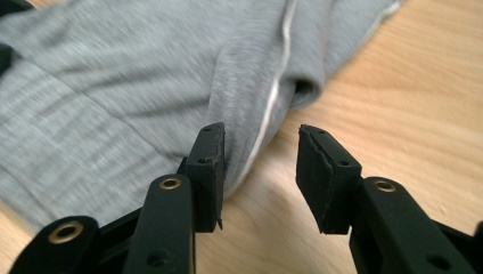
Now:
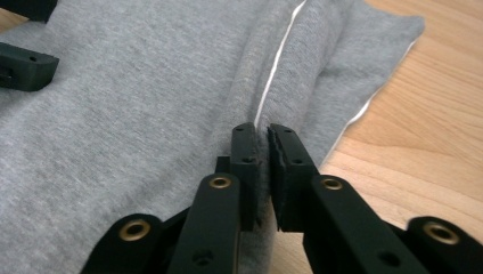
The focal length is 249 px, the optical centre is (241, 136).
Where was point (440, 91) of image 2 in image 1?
[434, 41]
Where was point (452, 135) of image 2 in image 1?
[450, 77]
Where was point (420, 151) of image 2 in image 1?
[418, 91]
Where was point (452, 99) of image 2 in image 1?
[448, 47]
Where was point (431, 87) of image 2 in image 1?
[425, 38]
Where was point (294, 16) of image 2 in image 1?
out of view
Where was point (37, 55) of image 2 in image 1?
moved
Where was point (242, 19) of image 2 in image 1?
out of view
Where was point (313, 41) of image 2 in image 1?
out of view
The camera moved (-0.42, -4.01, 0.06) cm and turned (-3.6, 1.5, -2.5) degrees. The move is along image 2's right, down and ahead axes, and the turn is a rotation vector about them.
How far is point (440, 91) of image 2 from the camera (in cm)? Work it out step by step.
In image 1: (434, 41)
Lens distortion: small
With the camera's turn undone = (434, 41) rotated by (3.6, -1.5, 2.5) degrees = (433, 33)
Parallax in y = 33 − 91 = -58 px
Pixels from centre = 33 − 136 = -103 px
Depth = (focal length × move down − pixels from centre × move ahead) ÷ parallax = (249 × (-4.01) − (-103) × 0.06) ÷ (-58) = (-998.49 − (-6.18)) ÷ (-58) = -992.31 ÷ (-58) = 17.1 cm
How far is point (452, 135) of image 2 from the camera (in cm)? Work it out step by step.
In image 1: (450, 77)
Lens distortion: small
With the camera's turn undone = (450, 77) rotated by (3.6, -1.5, 2.5) degrees = (445, 71)
Parallax in y = 71 − 135 = -64 px
Pixels from centre = 71 − 136 = -65 px
Depth = (focal length × move down − pixels from centre × move ahead) ÷ parallax = (249 × (-4.01) − (-65) × 0.06) ÷ (-64) = (-998.49 − (-3.9)) ÷ (-64) = -994.59 ÷ (-64) = 15.5 cm
